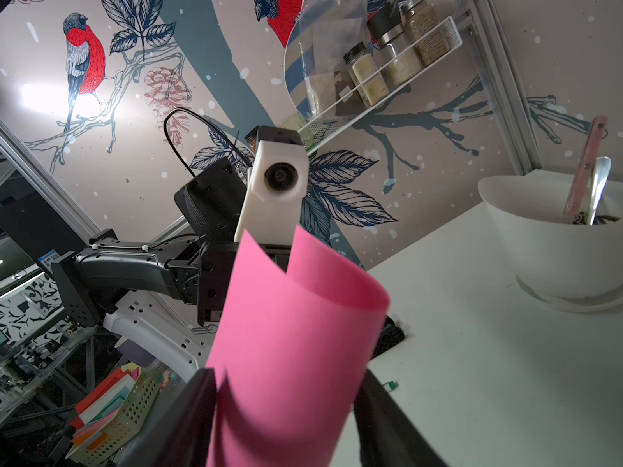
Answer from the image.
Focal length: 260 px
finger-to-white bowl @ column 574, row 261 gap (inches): 15.5
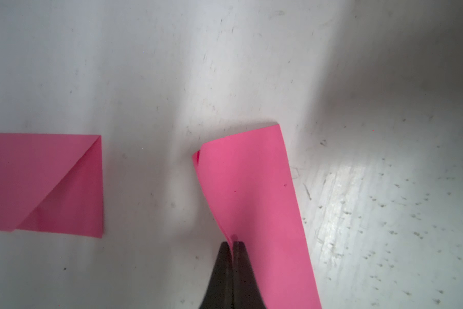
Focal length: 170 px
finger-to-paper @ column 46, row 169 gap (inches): 6.2
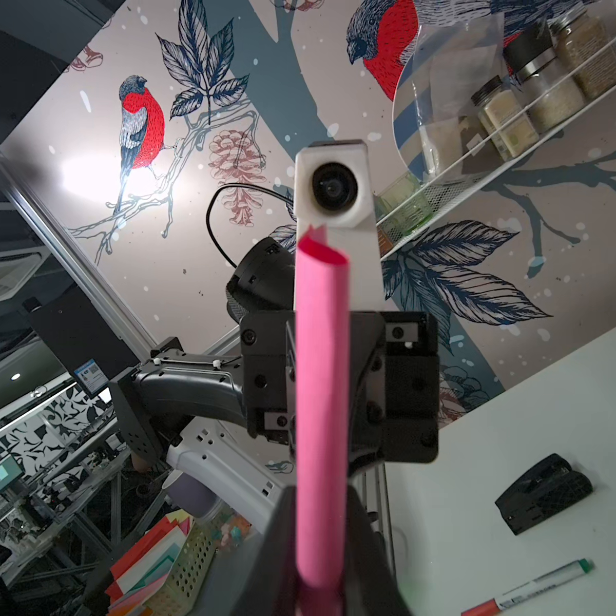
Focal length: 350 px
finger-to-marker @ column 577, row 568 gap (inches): 16.4
